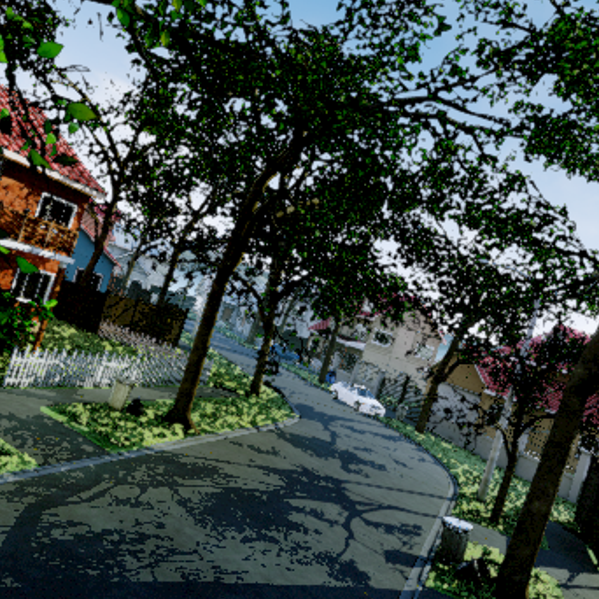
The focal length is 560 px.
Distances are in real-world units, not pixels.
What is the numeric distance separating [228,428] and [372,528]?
6615mm

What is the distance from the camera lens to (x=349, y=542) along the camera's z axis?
1297 centimetres

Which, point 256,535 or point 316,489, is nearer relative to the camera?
point 256,535

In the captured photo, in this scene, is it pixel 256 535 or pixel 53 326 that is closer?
pixel 256 535

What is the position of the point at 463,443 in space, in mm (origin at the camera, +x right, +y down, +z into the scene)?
(9239, 8370, 34591)

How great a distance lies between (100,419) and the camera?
49.6 feet

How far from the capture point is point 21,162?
18.6 metres

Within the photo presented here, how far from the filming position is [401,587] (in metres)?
11.6

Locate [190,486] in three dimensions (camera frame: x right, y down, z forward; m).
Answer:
(-2.59, 4.26, 12.81)

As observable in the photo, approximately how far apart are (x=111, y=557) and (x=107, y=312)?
71.8 feet

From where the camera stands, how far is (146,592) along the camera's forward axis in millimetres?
7991

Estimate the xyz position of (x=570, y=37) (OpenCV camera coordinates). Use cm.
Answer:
(505, -500, 1120)

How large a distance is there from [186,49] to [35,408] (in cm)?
973

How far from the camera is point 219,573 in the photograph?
368 inches

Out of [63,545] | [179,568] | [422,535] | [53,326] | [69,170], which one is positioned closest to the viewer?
[63,545]

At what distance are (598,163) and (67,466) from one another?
16124 millimetres

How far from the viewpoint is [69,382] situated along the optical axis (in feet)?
56.2

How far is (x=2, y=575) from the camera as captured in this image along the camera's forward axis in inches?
280

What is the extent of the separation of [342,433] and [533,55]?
57.5 ft

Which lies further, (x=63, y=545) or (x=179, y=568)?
(x=179, y=568)

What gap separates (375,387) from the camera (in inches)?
1705

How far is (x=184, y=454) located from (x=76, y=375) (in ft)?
16.3

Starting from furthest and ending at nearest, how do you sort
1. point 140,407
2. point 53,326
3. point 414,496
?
point 53,326 > point 414,496 > point 140,407
